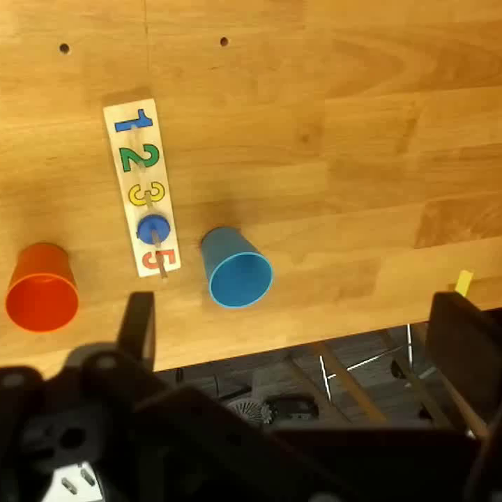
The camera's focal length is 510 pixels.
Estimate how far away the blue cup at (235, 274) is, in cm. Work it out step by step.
Real size ~ 9.8 cm
Edges: (202, 241), (259, 298)
Apparent size = sqrt((259 - 202)**2 + (298 - 241)**2) = 81 px
Depth = focal length * real size / apparent size = 510 * 9.8 / 81 = 61.7 cm
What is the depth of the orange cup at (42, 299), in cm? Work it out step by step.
Real size ~ 9.9 cm
Edges: (34, 331), (56, 245)
Apparent size = sqrt((56 - 34)**2 + (331 - 245)**2) = 89 px
Depth = focal length * real size / apparent size = 510 * 9.9 / 89 = 56.7 cm
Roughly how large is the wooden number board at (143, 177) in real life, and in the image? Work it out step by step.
Real size ~ 18.6 cm
Edges: (127, 102), (160, 258)
Apparent size = sqrt((160 - 127)**2 + (258 - 102)**2) = 159 px
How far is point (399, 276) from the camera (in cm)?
75.4
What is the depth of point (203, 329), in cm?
71.6
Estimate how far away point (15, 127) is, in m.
0.52
